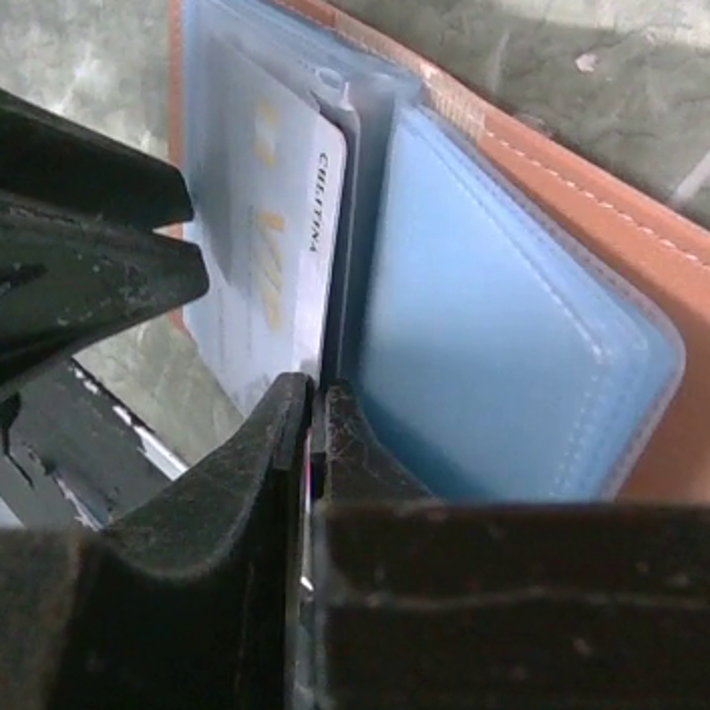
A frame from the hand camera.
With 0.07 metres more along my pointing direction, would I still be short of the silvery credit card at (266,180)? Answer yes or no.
no
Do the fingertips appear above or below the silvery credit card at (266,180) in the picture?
below
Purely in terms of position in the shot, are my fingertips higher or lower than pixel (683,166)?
lower
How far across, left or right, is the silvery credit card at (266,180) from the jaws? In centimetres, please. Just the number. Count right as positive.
-1.3
